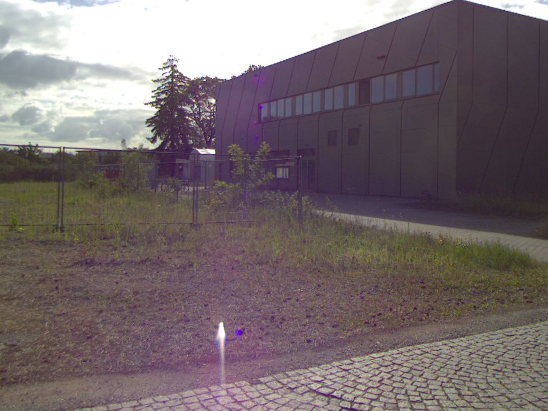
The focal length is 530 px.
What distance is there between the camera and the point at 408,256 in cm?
939

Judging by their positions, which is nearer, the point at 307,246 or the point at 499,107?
the point at 307,246

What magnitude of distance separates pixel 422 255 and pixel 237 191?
9881mm

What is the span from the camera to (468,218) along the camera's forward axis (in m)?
16.8

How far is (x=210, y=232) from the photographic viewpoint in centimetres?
1183

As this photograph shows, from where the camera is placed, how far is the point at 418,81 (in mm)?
31266

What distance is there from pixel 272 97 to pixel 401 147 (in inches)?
641

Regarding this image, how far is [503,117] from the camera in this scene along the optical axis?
2879 centimetres

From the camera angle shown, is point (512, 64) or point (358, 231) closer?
point (358, 231)

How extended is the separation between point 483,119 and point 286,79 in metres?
16.6

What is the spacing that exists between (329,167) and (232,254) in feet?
89.6

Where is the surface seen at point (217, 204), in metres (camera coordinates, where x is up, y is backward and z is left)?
(0.04, -17.17, 1.85)

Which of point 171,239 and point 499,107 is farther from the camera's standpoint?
point 499,107

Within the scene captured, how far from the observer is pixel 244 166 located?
1957 centimetres

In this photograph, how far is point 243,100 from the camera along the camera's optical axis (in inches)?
1833

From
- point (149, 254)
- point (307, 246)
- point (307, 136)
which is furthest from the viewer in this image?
point (307, 136)

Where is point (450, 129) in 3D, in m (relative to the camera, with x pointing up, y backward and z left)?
(3.75, -27.21, -9.02)

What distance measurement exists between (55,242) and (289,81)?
3241 cm

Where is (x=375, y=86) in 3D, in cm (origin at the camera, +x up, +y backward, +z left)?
(752, -3455, -672)

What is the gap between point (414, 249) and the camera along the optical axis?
10089 millimetres

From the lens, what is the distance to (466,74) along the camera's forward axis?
27121 millimetres

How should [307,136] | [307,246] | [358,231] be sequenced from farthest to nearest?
[307,136]
[358,231]
[307,246]

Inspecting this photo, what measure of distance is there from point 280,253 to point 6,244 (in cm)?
485
